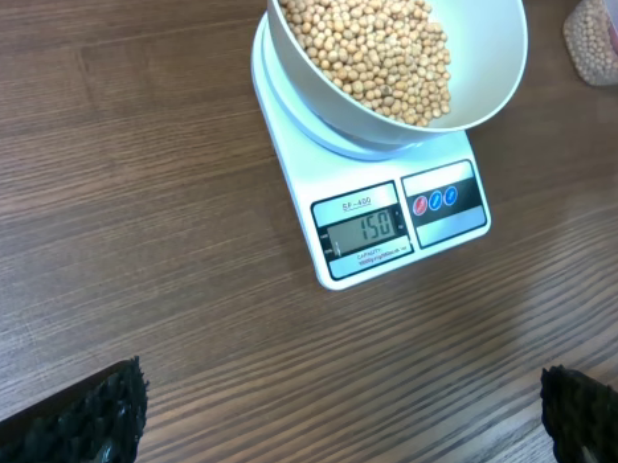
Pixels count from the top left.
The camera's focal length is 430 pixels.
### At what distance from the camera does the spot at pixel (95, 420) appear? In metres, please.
0.082 metres

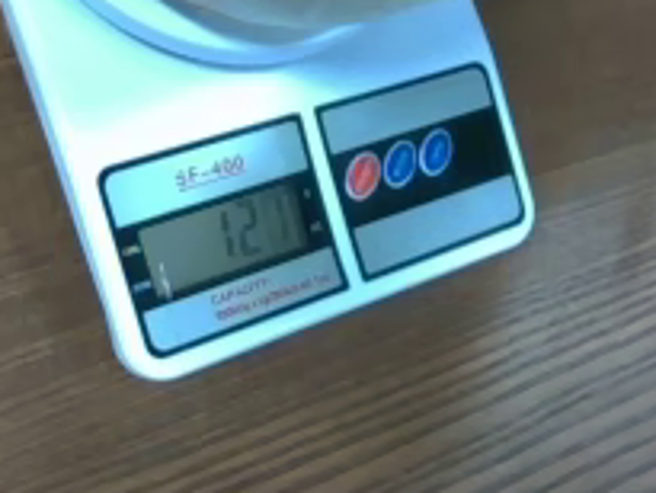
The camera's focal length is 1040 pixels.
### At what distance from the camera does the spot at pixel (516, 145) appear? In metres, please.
0.354 metres

